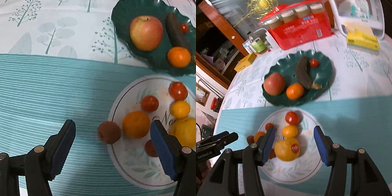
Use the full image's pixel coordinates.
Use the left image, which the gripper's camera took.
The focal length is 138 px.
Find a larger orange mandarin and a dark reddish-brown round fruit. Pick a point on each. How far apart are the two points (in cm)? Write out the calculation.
Larger orange mandarin: pixel (136, 125), depth: about 17.5 cm
Dark reddish-brown round fruit: pixel (109, 132), depth: about 16.9 cm
Gap in the image plane: about 3.7 cm
Depth gap = 17.5 - 16.9 = 0.6 cm
Total distance = sqrt(gap in the image plane^2 + depth gap^2) = sqrt(3.7^2 + 0.6^2) = 3.7 cm
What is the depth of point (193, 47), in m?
0.285
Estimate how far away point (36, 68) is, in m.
0.211
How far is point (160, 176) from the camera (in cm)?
18.1
